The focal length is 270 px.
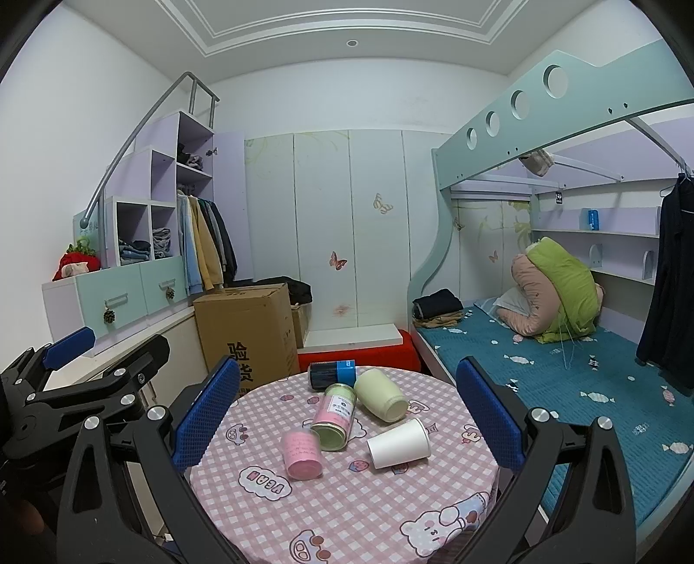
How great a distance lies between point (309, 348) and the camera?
5.296ft

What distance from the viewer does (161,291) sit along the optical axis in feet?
3.474

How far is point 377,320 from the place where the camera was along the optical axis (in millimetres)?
1933

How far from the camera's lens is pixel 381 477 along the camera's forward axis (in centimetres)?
32.6

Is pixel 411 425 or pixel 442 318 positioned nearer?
pixel 411 425

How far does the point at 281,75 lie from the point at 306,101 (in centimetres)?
36.7

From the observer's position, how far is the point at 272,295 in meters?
1.193

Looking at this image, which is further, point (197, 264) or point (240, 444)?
point (197, 264)

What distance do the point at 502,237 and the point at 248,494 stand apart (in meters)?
2.160

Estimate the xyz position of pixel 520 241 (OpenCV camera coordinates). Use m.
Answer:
(1.410, -0.331, 1.830)

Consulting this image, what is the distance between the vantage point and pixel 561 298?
111.4 cm

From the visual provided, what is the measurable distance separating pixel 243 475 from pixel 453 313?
1.587 m

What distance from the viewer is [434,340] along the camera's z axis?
145.5cm

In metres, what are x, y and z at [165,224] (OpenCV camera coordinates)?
(-0.997, -0.318, 1.209)

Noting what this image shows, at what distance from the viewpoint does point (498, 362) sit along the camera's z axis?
1.095m

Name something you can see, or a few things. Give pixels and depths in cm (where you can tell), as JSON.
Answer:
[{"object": "red stool", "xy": [360, 354]}, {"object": "white paper cup", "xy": [399, 444], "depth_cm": 33.9}, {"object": "pink cup", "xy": [300, 454], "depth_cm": 32.8}, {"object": "pink checked cloth", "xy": [347, 512], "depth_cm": 26.3}, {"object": "cardboard box", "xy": [247, 334], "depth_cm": 118.4}, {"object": "pale green cup", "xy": [382, 396], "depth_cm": 45.9}]

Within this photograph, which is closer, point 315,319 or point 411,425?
point 411,425

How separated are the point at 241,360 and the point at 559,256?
1.868 m
